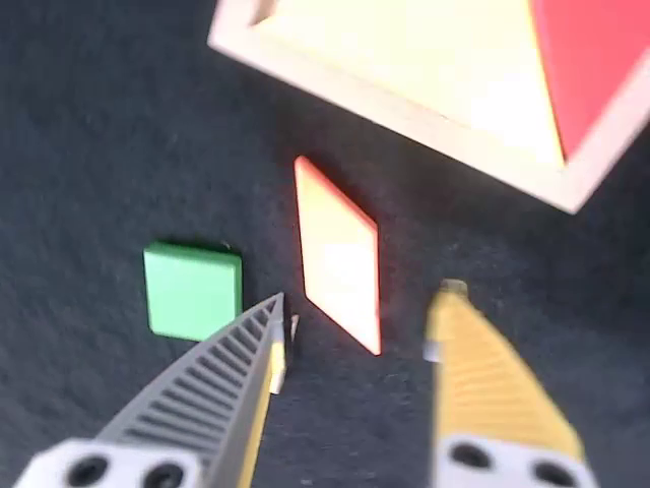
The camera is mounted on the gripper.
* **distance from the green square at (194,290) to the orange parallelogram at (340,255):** 0.058 m.
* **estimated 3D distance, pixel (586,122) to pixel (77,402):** 0.228 m.
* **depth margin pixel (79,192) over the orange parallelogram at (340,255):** 0.022 m.
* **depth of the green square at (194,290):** 0.167 m.
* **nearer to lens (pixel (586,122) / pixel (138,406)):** Pixel (138,406).
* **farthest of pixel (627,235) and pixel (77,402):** Pixel (77,402).
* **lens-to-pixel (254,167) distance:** 0.152 m.
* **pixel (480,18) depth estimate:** 0.122 m.
